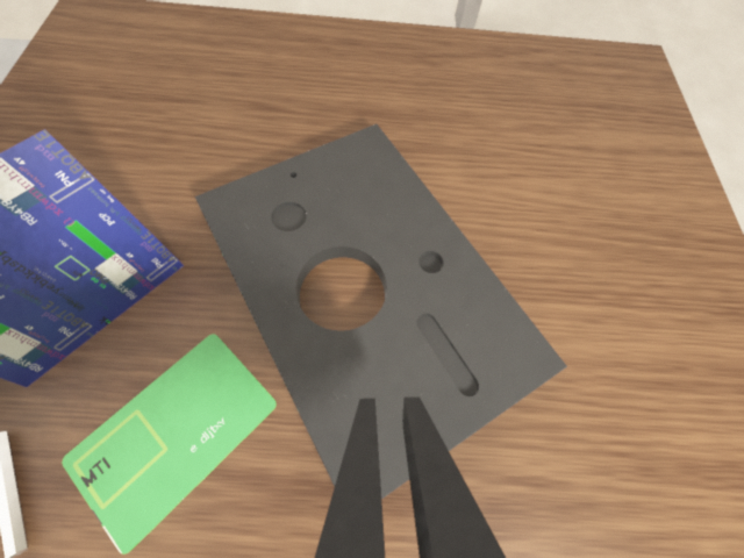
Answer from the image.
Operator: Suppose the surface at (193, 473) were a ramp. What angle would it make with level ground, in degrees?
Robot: roughly 0 degrees
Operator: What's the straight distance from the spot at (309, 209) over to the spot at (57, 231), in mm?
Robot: roughly 118 millimetres
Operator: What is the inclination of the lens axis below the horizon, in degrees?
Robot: roughly 66 degrees
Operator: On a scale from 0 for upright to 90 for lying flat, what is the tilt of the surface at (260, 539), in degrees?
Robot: roughly 90 degrees
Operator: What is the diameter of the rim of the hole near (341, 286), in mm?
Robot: roughly 50 millimetres
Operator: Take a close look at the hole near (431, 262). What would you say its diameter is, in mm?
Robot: roughly 14 millimetres
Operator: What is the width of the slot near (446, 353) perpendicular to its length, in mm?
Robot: roughly 11 millimetres
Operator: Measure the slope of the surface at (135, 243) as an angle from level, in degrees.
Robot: roughly 68 degrees
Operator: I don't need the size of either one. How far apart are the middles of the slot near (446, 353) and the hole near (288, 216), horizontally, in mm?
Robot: roughly 119 millimetres
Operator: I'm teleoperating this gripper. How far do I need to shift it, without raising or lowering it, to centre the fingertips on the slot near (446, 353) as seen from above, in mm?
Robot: roughly 44 millimetres
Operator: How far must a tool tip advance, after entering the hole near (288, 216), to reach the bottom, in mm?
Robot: roughly 3 millimetres
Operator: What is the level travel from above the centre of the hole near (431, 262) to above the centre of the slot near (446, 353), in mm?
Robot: roughly 52 millimetres
